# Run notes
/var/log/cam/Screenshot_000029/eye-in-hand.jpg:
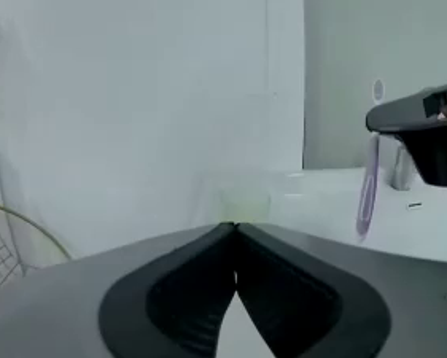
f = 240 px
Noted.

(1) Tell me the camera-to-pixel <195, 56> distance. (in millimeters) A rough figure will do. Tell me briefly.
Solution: Around 542mm.
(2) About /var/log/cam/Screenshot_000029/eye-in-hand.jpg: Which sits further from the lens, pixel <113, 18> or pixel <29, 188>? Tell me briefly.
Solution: Pixel <29, 188> is the farther one.
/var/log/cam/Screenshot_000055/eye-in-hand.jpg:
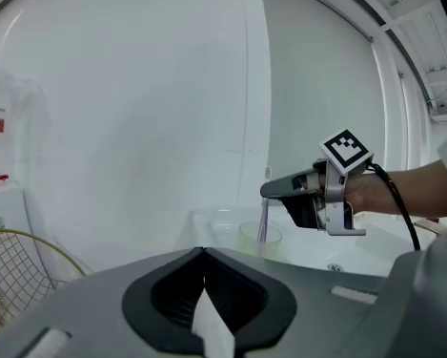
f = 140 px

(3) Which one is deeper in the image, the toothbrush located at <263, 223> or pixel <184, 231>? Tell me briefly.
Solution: pixel <184, 231>
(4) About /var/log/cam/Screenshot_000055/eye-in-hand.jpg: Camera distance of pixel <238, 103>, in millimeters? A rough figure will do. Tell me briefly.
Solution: It's about 453mm away.
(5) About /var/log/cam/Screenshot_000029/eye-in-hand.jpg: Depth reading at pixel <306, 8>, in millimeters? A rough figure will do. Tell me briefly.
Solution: I'd say 595mm.
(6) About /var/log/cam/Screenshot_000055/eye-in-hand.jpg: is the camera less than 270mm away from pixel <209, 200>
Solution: no
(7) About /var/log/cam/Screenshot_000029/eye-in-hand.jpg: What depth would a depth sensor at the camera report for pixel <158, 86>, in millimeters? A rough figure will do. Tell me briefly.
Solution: It's roughly 581mm from the lens.
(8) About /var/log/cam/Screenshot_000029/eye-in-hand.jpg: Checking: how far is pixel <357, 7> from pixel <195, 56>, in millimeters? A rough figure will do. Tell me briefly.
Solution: Around 562mm, point to point.
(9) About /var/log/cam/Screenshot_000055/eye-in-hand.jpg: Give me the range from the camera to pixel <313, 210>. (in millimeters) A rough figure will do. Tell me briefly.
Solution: About 250mm from the camera.
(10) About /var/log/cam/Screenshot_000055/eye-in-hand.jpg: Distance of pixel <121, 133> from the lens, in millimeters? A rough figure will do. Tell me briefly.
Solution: Pixel <121, 133> sits about 385mm away.
